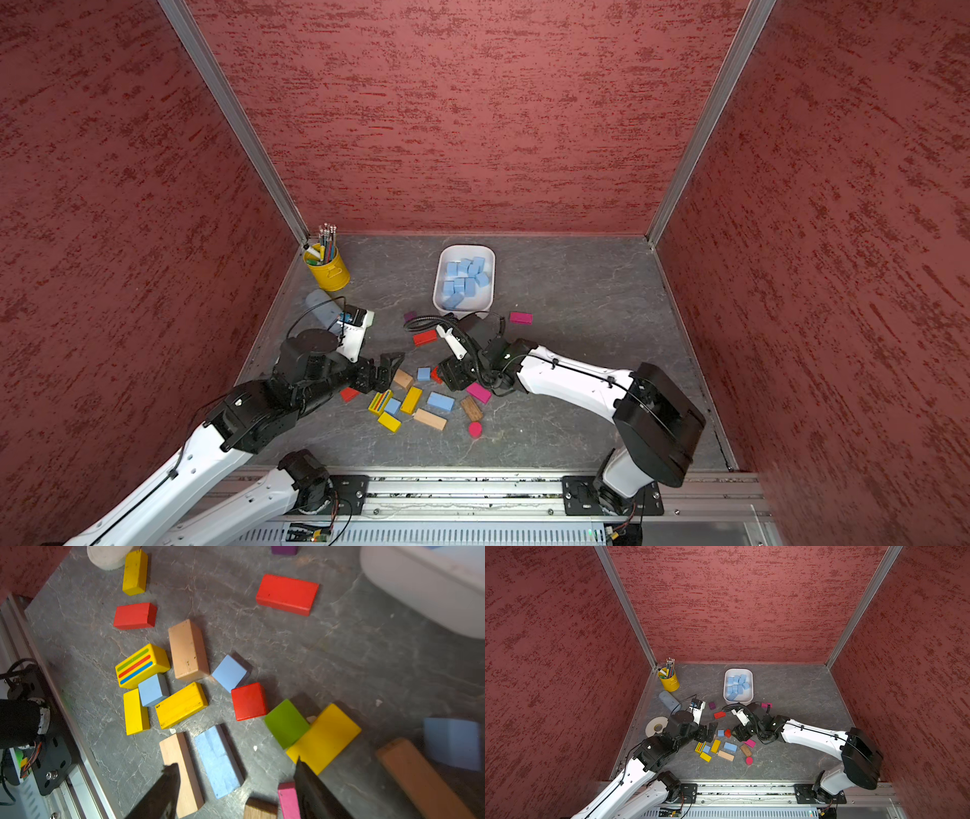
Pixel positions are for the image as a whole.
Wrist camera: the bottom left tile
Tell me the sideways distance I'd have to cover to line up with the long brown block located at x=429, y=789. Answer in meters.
0.143 meters to the right

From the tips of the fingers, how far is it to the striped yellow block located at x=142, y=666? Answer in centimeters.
~17.5 centimeters

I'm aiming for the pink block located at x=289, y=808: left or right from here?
right

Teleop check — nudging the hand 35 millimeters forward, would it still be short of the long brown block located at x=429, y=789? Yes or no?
no

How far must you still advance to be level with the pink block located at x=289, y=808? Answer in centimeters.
~3.1 centimeters

